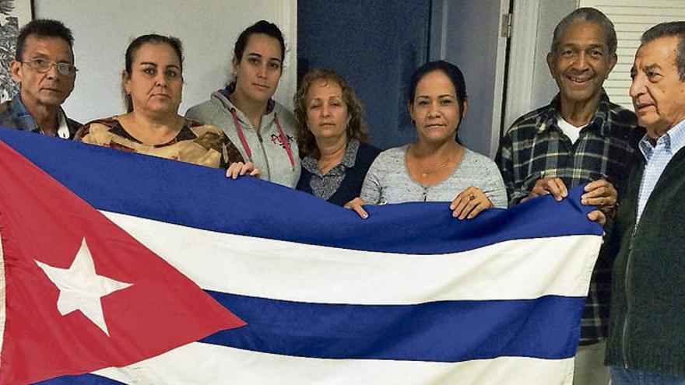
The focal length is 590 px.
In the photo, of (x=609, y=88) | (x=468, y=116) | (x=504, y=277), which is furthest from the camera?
(x=468, y=116)

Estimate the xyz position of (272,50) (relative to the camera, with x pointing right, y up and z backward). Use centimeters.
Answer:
(-25, 52, -213)

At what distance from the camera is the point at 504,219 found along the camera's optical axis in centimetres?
160

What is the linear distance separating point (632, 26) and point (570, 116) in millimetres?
732

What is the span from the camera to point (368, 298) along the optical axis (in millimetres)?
1612

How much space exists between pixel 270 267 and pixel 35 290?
25.7 inches

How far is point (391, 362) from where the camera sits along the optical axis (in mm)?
1605

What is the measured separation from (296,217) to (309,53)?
1789 millimetres

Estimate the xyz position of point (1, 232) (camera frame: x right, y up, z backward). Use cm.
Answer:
(-94, -11, -162)

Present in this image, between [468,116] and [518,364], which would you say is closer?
[518,364]

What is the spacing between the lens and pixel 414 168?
5.90 ft

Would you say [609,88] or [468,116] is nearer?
[609,88]

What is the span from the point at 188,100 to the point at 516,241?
1610 mm

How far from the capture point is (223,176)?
164cm

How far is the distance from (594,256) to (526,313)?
0.77 feet

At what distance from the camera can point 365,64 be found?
3.32 m

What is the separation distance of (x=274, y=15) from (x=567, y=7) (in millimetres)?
1220

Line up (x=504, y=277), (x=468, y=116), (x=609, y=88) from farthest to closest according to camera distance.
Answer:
1. (x=468, y=116)
2. (x=609, y=88)
3. (x=504, y=277)

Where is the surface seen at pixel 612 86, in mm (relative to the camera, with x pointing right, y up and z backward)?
(1079, 422, -2334)

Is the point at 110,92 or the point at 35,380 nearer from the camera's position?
the point at 35,380

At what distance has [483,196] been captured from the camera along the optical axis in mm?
1617

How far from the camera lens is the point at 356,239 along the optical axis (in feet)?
5.36

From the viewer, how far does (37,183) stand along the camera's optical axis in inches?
62.4
